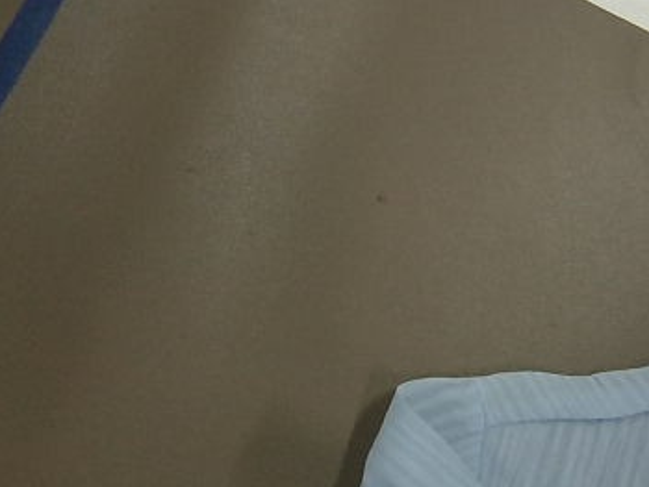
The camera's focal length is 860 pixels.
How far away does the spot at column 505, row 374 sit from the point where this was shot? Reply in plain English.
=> I'd say 10.7 in.
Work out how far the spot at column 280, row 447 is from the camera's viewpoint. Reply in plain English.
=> 9.8 in or so.
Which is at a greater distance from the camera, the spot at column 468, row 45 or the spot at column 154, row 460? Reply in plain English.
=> Probably the spot at column 468, row 45.
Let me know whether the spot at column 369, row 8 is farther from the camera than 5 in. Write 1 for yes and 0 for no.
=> 1
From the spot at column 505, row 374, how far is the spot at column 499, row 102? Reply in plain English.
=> 3.9 in
